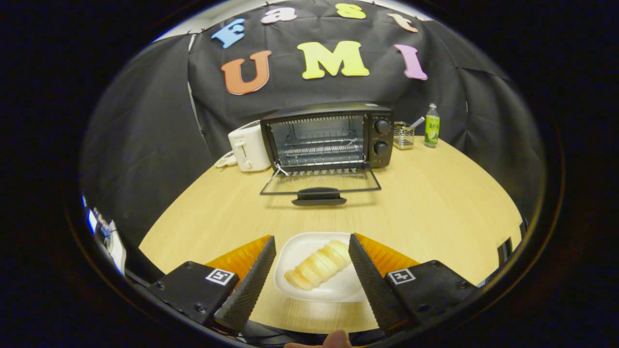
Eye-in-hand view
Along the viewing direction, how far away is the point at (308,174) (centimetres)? 45.0
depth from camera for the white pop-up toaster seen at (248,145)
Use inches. 17.7
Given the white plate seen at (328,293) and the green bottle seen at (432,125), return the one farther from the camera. green bottle
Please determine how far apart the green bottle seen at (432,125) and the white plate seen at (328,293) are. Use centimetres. 64.8
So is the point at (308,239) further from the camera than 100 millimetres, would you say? Yep
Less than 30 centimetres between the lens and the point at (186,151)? Nope
